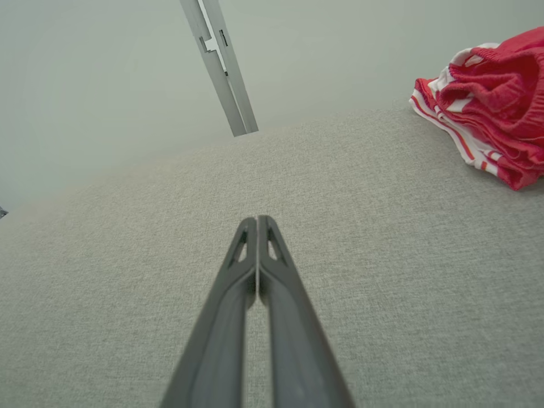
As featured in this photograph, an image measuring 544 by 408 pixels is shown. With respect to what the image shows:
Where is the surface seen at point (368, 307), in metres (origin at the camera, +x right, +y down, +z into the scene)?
(0.060, 0.065, 0.180)

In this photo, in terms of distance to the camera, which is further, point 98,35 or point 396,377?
point 98,35

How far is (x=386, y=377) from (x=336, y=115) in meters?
0.345

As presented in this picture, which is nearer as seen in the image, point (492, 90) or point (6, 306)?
point (492, 90)

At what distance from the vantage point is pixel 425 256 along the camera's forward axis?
19.6 cm

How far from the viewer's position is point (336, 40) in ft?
2.080

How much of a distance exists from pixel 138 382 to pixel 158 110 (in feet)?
2.372

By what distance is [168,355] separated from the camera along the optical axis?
19.0cm

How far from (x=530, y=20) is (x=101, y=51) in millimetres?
981

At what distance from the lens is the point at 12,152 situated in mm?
840

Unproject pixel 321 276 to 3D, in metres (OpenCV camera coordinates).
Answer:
(0.035, 0.052, 0.203)

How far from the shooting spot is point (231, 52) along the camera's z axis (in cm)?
65.6

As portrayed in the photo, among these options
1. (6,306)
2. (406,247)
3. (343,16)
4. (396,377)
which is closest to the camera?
(396,377)

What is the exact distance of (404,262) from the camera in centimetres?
19.6

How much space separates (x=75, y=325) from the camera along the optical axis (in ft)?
0.747

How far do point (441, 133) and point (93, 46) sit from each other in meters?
0.786

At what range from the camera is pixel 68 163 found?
861 mm

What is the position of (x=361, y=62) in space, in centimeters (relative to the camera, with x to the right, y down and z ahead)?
(20.6, -32.9, 66.2)

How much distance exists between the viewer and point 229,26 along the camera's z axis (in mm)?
620

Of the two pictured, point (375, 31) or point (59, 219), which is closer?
point (59, 219)

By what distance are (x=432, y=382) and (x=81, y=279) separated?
0.303 meters

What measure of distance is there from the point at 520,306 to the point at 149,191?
0.378 m

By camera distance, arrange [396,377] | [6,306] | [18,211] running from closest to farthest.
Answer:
[396,377] < [6,306] < [18,211]
